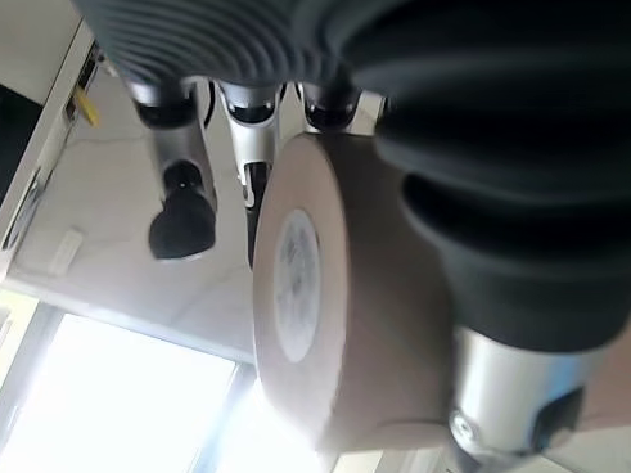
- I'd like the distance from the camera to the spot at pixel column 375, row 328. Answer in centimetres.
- 7.7 cm
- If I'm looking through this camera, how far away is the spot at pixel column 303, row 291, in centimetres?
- 9.7 cm
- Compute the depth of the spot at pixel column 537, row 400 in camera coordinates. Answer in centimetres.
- 6.6 cm
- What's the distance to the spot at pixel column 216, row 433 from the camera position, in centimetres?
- 166.4 cm
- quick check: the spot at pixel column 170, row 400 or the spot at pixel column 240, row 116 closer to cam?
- The spot at pixel column 240, row 116
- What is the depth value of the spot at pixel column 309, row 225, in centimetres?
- 9.6 cm
